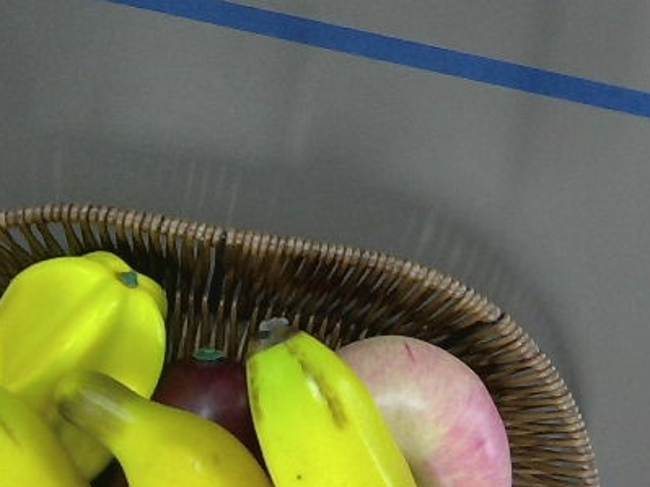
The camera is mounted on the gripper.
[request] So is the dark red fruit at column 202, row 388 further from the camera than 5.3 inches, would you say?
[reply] yes
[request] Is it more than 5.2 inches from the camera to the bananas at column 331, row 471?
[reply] yes
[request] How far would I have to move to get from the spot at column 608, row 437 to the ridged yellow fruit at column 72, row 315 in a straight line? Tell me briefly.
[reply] Roughly 9.3 inches in a straight line.
